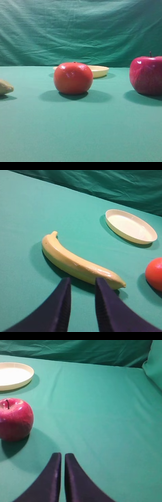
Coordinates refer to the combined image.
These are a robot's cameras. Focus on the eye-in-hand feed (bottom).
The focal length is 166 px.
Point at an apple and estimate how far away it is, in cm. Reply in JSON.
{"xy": [10, 419], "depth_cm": 27.3}
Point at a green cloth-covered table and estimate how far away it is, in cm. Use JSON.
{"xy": [106, 417], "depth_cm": 38.5}
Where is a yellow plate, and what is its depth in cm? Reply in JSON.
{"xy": [3, 376], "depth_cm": 54.0}
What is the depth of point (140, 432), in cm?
34.7
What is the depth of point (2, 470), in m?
0.267
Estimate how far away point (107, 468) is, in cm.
27.5
